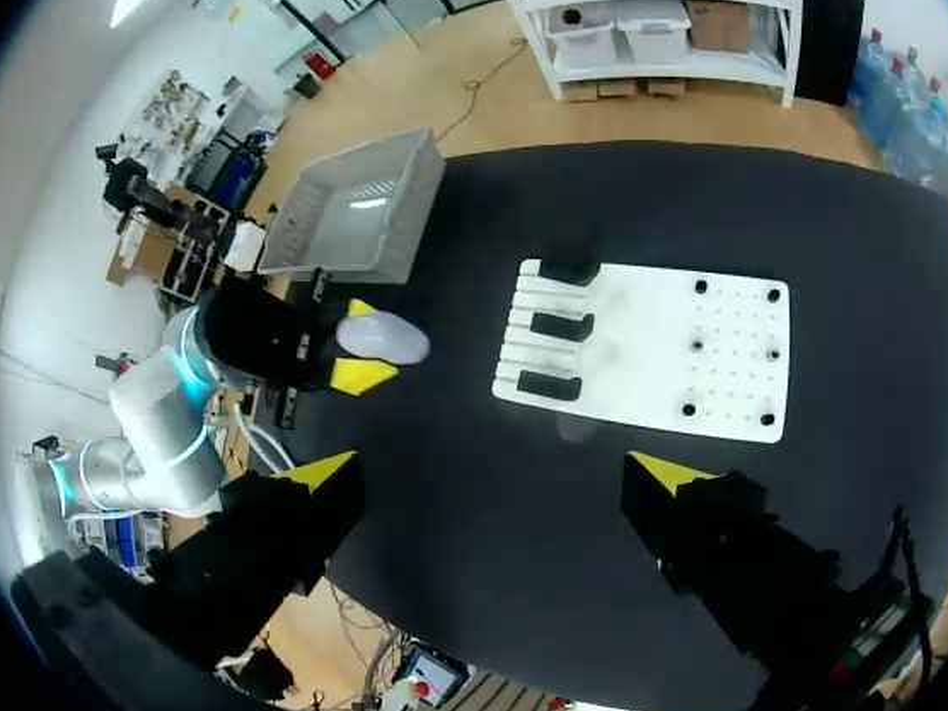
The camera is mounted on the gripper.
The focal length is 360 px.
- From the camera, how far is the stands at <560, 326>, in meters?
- ~0.346 meters
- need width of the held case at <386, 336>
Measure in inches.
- ~1.1 inches
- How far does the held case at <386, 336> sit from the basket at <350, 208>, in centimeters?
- ~50.1 centimeters
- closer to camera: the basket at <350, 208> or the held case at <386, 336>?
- The held case
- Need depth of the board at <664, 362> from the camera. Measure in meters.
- ~0.315 meters
